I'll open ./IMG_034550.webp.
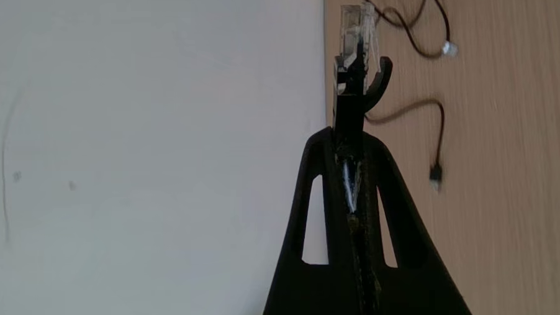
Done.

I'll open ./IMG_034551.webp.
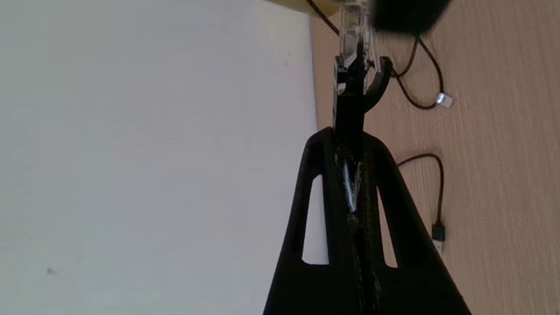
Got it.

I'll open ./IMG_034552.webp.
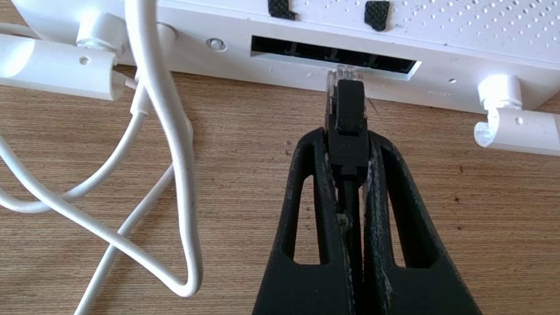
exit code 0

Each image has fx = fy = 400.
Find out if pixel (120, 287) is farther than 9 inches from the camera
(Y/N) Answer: N
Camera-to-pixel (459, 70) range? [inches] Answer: 5.0 inches
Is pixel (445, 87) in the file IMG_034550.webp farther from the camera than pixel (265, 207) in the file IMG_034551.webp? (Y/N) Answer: N
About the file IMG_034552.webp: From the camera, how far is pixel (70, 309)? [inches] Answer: 4.5 inches
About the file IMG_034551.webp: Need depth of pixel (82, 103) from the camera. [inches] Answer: 16.8 inches
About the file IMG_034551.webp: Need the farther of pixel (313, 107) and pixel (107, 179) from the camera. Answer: pixel (313, 107)
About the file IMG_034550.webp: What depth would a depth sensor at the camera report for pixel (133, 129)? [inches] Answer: 17.7 inches
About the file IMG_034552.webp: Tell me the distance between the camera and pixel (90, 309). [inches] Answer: 4.5 inches
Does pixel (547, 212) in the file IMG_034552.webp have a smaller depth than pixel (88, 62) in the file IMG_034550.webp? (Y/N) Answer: Y
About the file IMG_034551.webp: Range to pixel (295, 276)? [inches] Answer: 3.2 inches
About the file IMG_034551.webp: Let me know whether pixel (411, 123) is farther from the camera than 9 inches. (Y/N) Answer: Y
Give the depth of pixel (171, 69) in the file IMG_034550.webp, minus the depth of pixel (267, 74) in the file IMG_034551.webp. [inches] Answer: -3.2 inches
